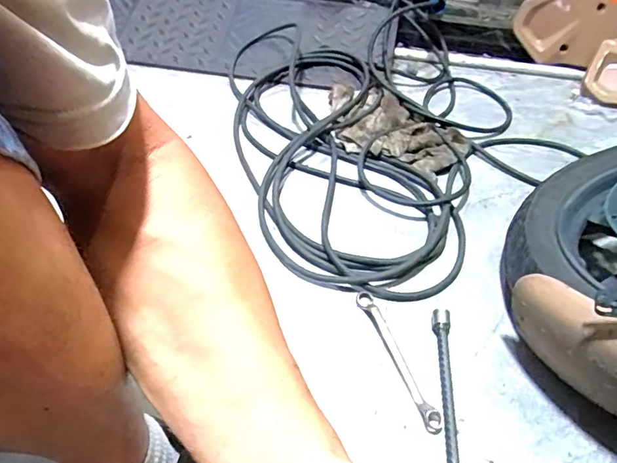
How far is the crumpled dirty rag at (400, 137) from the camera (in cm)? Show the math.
Edge pixels: (328, 102), (470, 147)
True span across the view ≈ 27.4 cm
Span in pixels = √((470 - 328)² + (147 - 102)²) = 149 px
Focal length ≈ 460 px
Depth = focal length · true span / span in pixels = 460 · 27.4 / 149 = 84.6 cm
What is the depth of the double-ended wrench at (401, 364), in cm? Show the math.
Edge pixels: (360, 292), (439, 432)
True span across the view ≈ 19.1 cm
Span in pixels = √((439 - 360)² + (432 - 292)²) = 161 px
Depth = focal length · true span / span in pixels = 460 · 19.1 / 161 = 54.6 cm
